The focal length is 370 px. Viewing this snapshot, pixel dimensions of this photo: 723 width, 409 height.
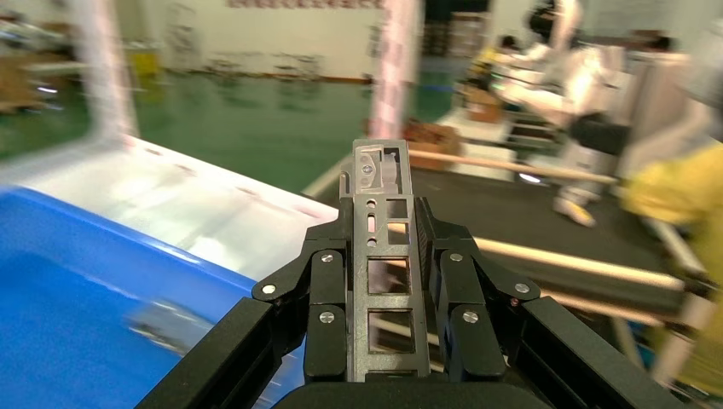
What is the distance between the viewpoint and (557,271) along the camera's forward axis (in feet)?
2.875

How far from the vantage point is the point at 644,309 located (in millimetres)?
820

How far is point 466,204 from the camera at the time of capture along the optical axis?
1.157m

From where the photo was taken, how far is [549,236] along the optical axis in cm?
104.6

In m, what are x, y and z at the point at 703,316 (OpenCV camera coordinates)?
(0.746, 0.235, 0.805)

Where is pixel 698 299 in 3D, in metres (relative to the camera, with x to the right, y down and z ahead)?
(0.741, 0.200, 0.810)

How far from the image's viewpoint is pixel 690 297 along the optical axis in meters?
0.826

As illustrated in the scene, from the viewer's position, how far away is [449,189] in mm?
1222

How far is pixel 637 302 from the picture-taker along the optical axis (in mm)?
824

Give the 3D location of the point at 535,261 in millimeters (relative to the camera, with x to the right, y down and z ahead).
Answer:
(419, 127, 899)

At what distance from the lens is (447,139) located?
1.492 m

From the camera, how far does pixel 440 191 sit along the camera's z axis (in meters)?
1.209
